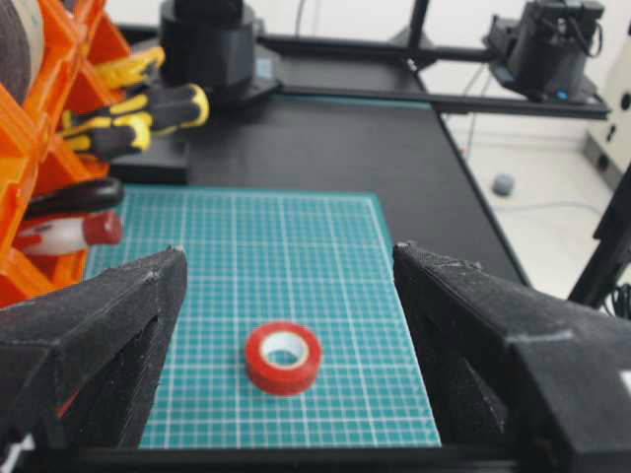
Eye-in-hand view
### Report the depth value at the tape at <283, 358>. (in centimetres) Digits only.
51

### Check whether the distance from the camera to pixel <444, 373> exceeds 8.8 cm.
yes

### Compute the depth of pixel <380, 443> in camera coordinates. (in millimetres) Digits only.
457

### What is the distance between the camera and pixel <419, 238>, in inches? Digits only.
26

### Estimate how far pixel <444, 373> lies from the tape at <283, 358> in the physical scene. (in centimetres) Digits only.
38

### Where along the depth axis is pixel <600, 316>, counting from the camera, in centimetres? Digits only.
10

